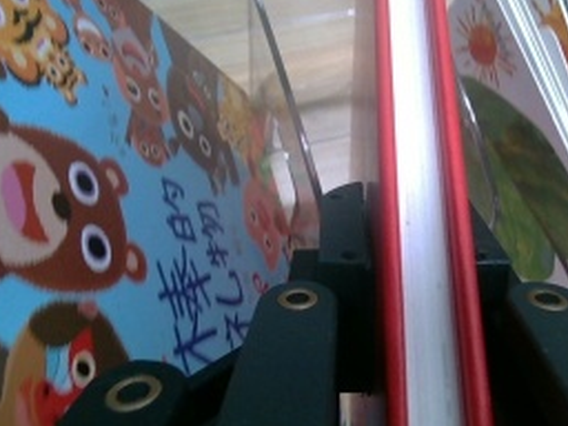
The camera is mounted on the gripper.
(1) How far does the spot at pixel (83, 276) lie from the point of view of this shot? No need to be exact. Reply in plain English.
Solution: Approximately 13cm.
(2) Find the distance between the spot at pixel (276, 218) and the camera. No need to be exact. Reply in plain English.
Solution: It's roughly 29cm from the lens.
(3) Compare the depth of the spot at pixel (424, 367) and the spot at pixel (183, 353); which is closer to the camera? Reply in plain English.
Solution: The spot at pixel (424, 367) is the nearer one.
